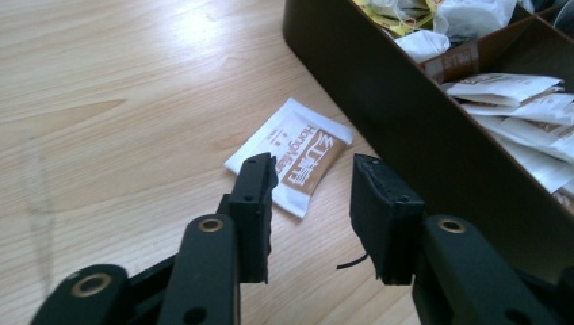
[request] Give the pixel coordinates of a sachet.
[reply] (291, 155)
